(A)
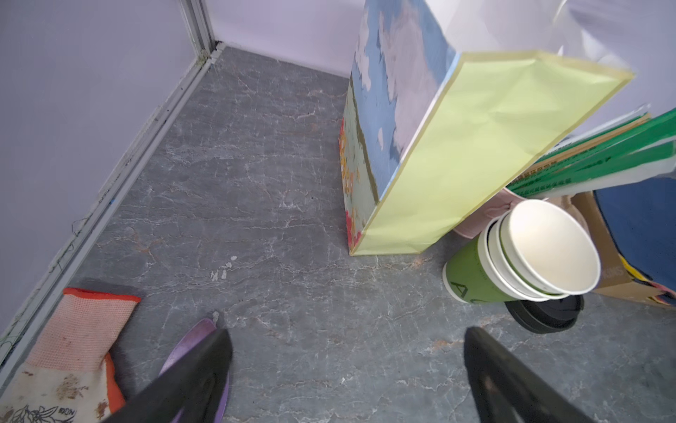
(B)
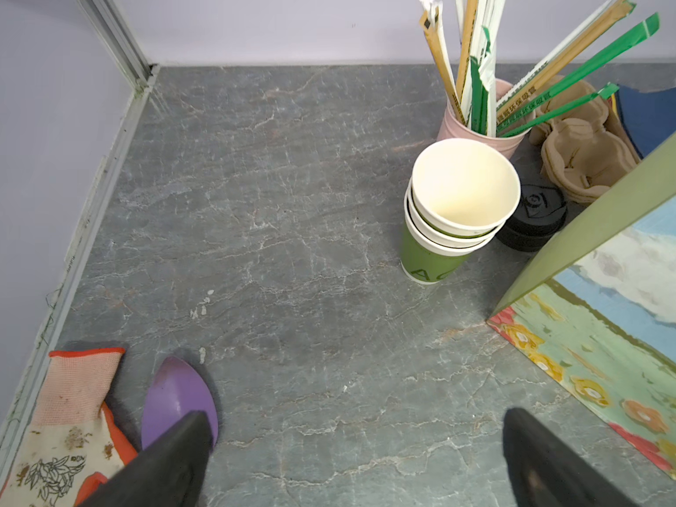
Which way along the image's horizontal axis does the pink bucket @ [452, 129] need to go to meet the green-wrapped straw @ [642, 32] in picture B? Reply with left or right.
right

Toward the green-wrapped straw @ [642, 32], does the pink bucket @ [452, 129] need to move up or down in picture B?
up

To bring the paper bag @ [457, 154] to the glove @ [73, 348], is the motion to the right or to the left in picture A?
left

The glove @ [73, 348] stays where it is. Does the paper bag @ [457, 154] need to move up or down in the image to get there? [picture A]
down

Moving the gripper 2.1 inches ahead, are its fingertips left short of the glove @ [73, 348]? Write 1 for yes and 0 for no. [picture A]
1

